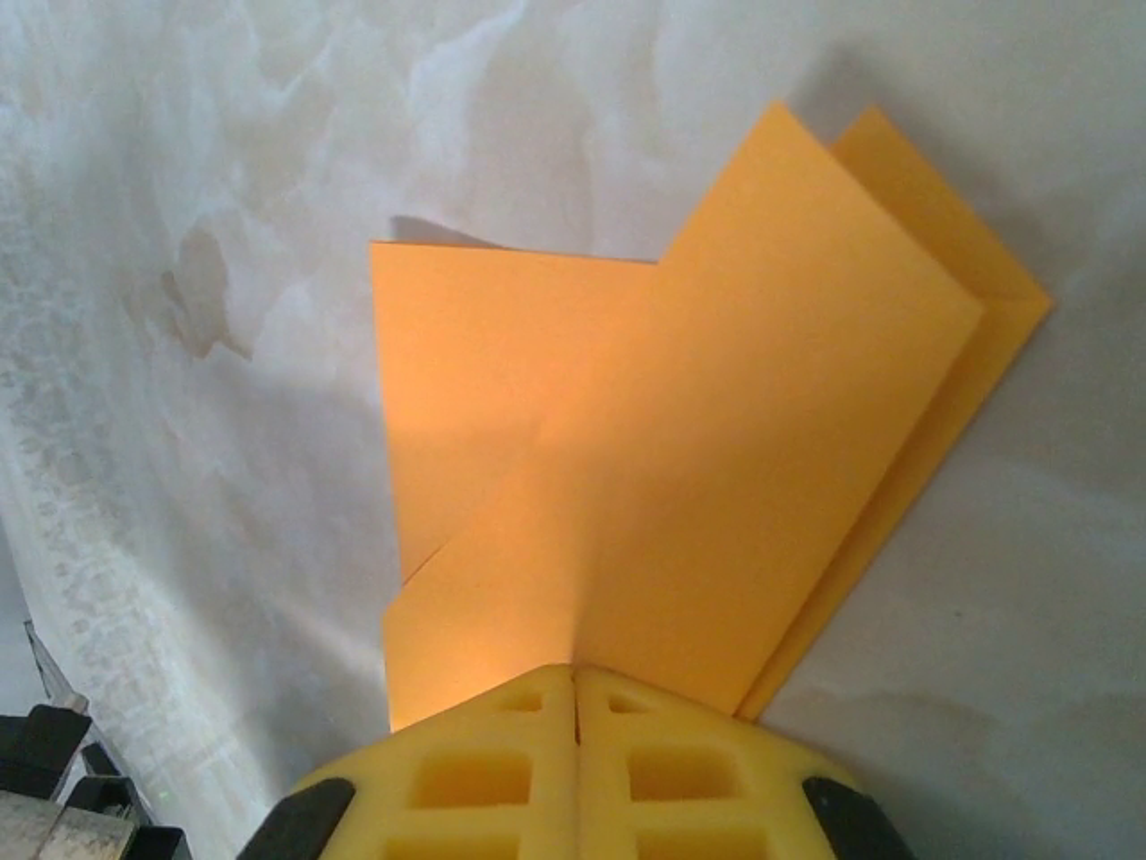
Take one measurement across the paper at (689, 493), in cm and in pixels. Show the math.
Real size ≈ 3.3 cm
Opposite edges: (561, 396), (812, 587)
Size in the image = √((812 - 561)² + (587 - 396)²) = 315 px
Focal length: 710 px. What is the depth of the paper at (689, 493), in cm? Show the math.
Depth = focal length × real size / size in the image = 710 × 3.3 / 315 = 7.4 cm
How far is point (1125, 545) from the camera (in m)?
0.048
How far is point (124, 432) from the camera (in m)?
0.225
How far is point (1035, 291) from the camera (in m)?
0.047
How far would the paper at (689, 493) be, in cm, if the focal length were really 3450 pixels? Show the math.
Depth = focal length × real size / size in the image = 3450 × 3.3 / 315 = 36.1 cm
